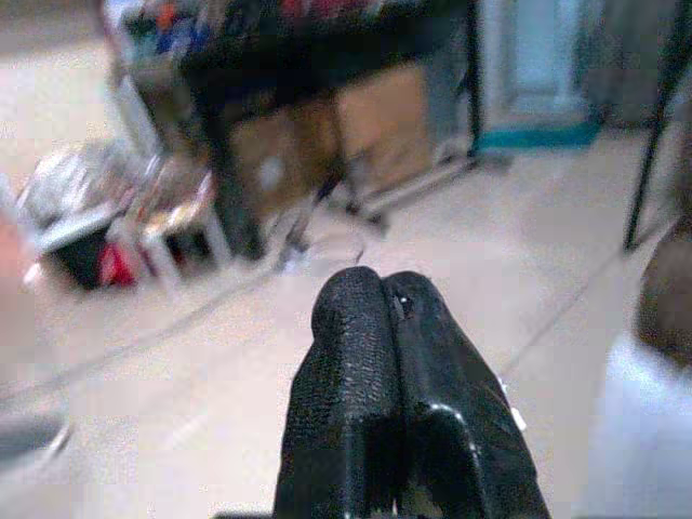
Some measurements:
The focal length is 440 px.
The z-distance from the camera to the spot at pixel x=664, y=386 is 17.0 inches.
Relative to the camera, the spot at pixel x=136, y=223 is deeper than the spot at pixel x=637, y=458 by 34.9 inches.
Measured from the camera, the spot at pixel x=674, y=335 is 20.3 inches away.
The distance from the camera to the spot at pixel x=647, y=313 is 22.6 inches.
